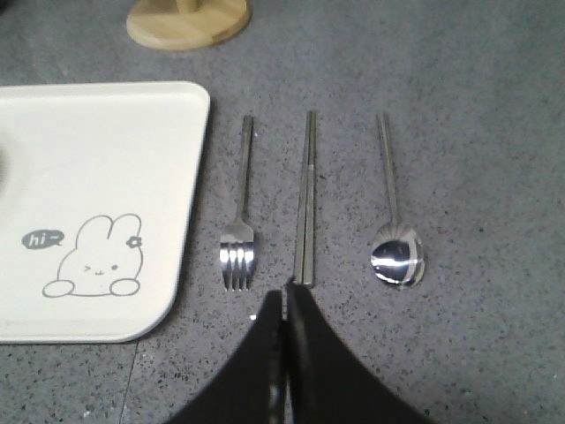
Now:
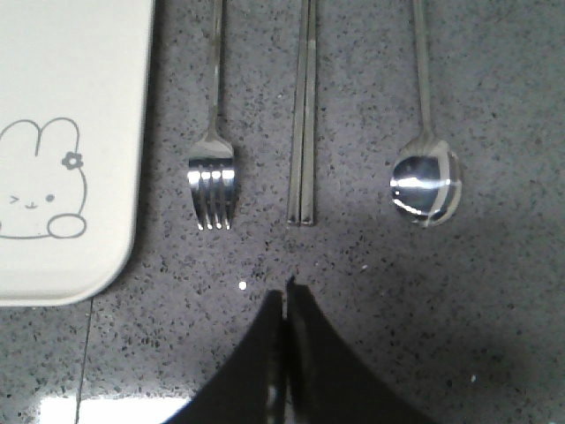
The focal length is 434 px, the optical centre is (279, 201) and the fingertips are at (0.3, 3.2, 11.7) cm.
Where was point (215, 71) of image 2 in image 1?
[242, 183]
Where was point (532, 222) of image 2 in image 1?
[483, 286]
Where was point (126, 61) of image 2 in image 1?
[180, 178]
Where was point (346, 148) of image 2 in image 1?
[337, 234]
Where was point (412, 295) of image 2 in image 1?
[392, 340]
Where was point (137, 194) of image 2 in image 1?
[180, 264]
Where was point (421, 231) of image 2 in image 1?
[397, 292]
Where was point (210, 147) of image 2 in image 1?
[236, 229]
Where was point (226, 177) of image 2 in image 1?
[247, 250]
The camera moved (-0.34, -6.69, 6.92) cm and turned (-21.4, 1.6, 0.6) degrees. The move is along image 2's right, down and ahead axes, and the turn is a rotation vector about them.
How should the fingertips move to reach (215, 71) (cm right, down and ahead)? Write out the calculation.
Match in image 1: (242, 183)
Lens distortion: small
With the camera's turn undone = (242, 183) rotated by (21.4, -1.6, -0.6) degrees = (225, 10)
Shift in y = 10 - 71 = -61 px
Pixels from centre = 10 - 201 = -191 px
Depth = (focal length * move down - pixels from centre * move ahead) / shift = (434 * (-6.69) - (-191) * 6.92) / (-61) = (-2903.46 - (-1321.72)) / (-61) = -1581.74 / (-61) = 25.9 cm
Right of the camera = (x - centre x) * depth / focal length = (215 - 279) * 25.9 / 434 = -3.8 cm
Down from the camera = (y - centre y) * depth / focal length = (71 - 201) * 25.9 / 434 = -7.8 cm
From the fingertips = (right, down, depth) - fingertips = (-3.8, -7.8, 25.9) - (0.3, 3.2, 11.7) = (-4.1, -11.0, 14.2) cm
Between the fingers? no
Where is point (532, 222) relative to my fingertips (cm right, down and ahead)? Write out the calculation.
Match in image 1: (483, 286)
Lens distortion: small
With the camera's turn undone = (483, 286) rotated by (21.4, -1.6, -0.6) degrees = (468, 120)
Shift in y = 120 - 222 = -102 px
Pixels from centre = 120 - 201 = -81 px
Depth = (focal length * move down - pixels from centre * move ahead) / shift = (434 * (-6.69) - (-81) * 6.92) / (-102) = (-2903.46 - (-560.52)) / (-102) = -2342.94 / (-102) = 23.0 cm
Right of the camera: about 13.3 cm
Down from the camera: about 1.1 cm
From the fingertips = (right, down, depth) - fingertips = (13.3, 1.1, 23.0) - (0.3, 3.2, 11.7) = (13.0, -2.1, 11.3) cm
Between the fingers? no
